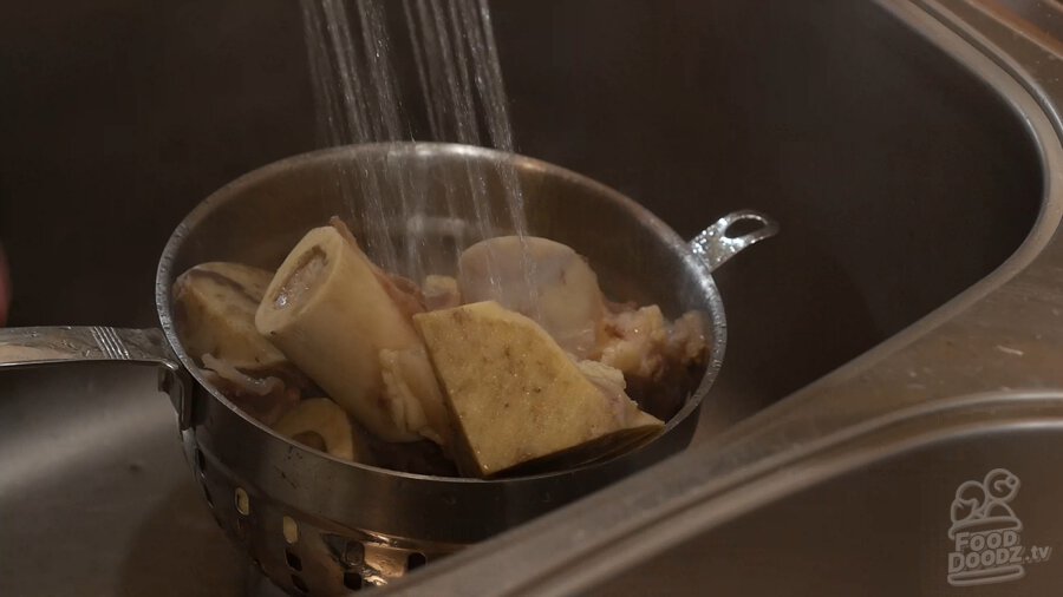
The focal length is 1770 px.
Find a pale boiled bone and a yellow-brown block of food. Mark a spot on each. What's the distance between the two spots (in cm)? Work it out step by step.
Pale boiled bone: at (345, 330), depth ≈ 63.6 cm
Yellow-brown block of food: at (517, 389), depth ≈ 61.1 cm
Offset across the image ≈ 6.5 cm
Depth offset = 63.6 - 61.1 = 2.5 cm
Distance = sqrt(offset across the image^2 + depth offset^2) = sqrt(6.5^2 + 2.5^2) = 7.0 cm
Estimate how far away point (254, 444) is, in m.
0.604
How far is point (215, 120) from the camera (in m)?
0.828
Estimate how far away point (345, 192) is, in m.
0.742
